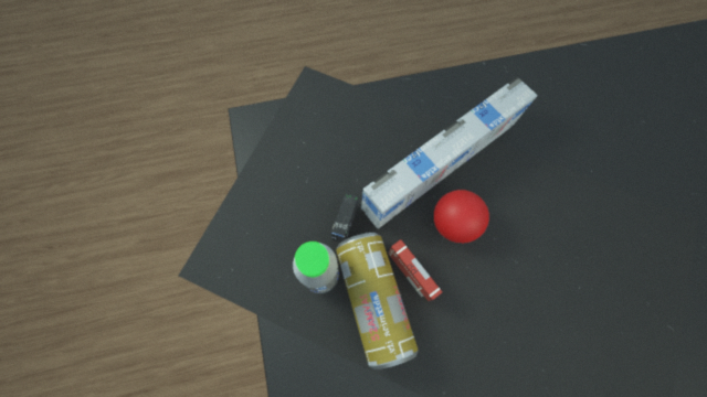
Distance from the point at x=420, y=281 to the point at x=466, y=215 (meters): 0.087
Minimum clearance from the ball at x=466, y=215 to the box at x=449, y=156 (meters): 0.021
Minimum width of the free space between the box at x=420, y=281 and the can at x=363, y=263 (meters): 0.006
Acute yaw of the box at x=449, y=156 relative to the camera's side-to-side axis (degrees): 38
